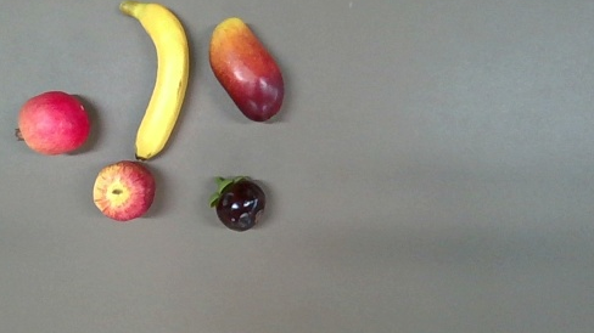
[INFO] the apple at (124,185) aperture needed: 7 cm
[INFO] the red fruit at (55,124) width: 8 cm
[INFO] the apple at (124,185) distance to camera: 54 cm
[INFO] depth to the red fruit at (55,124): 53 cm
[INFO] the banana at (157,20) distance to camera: 54 cm
